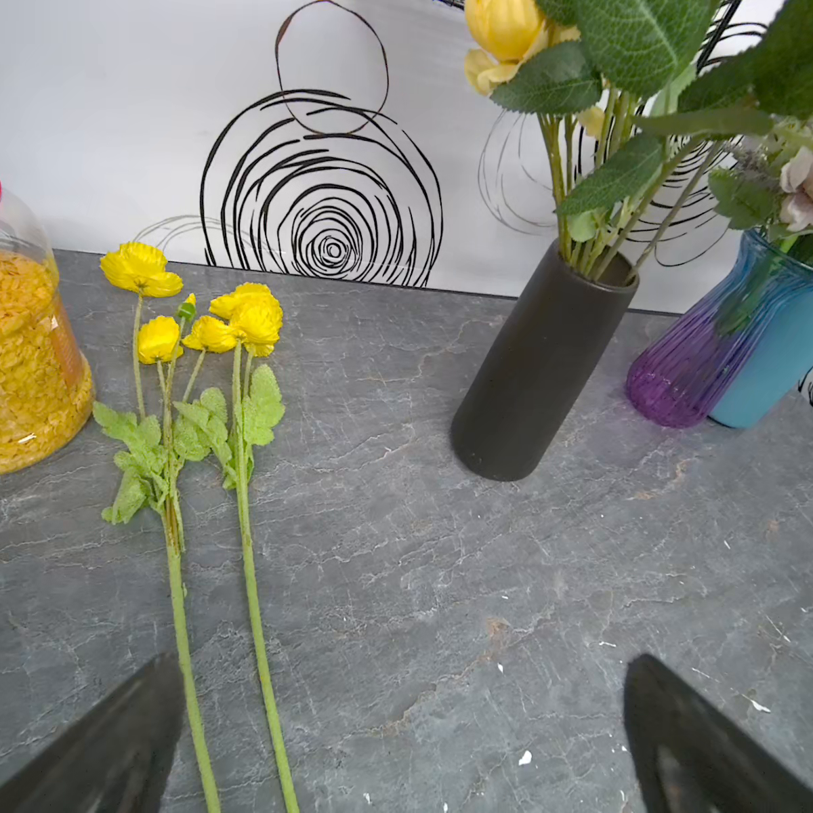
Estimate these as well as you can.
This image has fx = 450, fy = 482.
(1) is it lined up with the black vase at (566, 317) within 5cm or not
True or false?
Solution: false
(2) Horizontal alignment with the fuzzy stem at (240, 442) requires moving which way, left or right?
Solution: left
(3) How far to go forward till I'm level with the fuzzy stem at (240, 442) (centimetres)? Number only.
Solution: 27.0
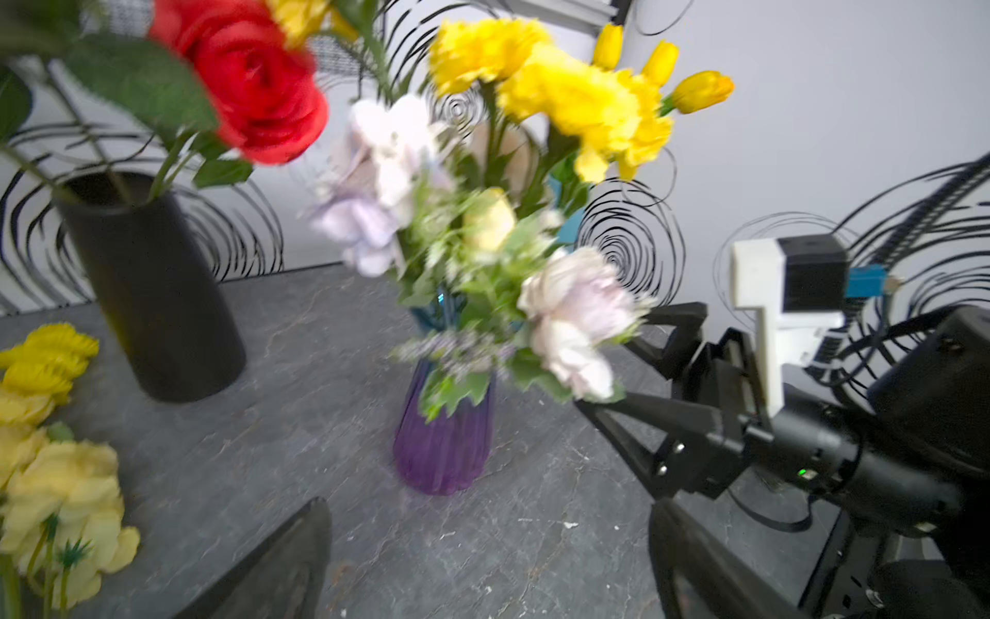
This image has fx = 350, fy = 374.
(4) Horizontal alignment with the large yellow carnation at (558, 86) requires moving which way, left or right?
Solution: right
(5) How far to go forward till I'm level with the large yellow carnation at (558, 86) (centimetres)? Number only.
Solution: 12.0
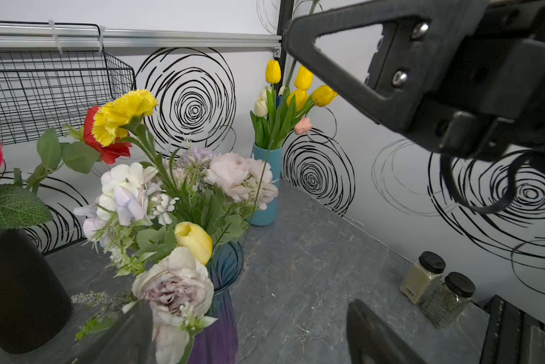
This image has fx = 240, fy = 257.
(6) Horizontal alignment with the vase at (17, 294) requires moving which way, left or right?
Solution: left
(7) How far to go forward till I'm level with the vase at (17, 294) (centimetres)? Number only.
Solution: 17.1
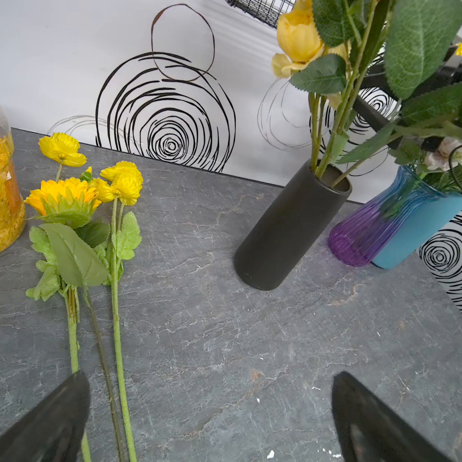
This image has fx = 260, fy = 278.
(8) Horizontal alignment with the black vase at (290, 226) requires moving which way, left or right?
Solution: right
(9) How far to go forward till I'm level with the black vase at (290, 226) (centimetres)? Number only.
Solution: 26.9
